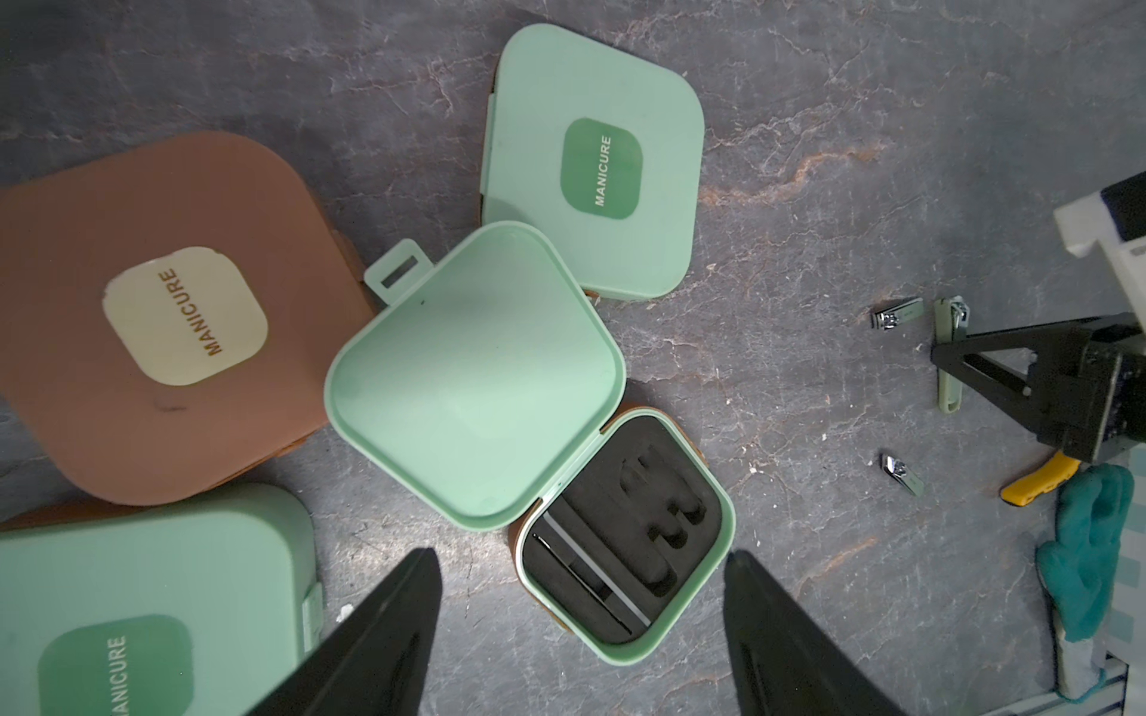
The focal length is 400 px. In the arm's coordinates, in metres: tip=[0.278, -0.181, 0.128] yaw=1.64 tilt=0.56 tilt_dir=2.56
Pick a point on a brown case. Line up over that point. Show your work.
Brown case: pixel (155, 310)
Spot straight below the gripper: (502, 459)
Error right in the image ≈ -0.118 m
Error up in the image ≈ 0.062 m
Image right, in the arm's axes = (cos(yaw), sin(yaw)) = (cos(1.64), sin(1.64)) = (-0.069, 0.998)
Image up, in the arm's axes = (-sin(yaw), cos(yaw)) = (-0.998, -0.069)
Move = error right × image right + error up × image up = -0.118 × (-0.069, 0.998) + 0.062 × (-0.998, -0.069) = (-0.054, -0.122) m
Goal = tip + move = (0.278, -0.181) + (-0.054, -0.122) = (0.224, -0.303) m
Length of the move = √((-0.054)² + (-0.122)²) = 0.133 m
Lined up already (within 0.02 m)? 0.133 ≥ 0.02, so no
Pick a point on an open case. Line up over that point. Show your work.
Open case: pixel (693, 558)
Spot straight below the gripper: (502, 459)
Error right in the image ≈ 0.113 m
Error up in the image ≈ -0.069 m
Image right, in the arm's axes = (cos(yaw), sin(yaw)) = (cos(1.64), sin(1.64)) = (-0.069, 0.998)
Image up, in the arm's axes = (-sin(yaw), cos(yaw)) = (-0.998, -0.069)
Move = error right × image right + error up × image up = 0.113 × (-0.069, 0.998) + (-0.069) × (-0.998, -0.069) = (0.061, 0.118) m
Goal = tip + move = (0.278, -0.181) + (0.061, 0.118) = (0.339, -0.063) m
Length of the move = √(0.061² + 0.118²) = 0.133 m
Lined up already (within 0.02 m)? 0.133 ≥ 0.02, so no
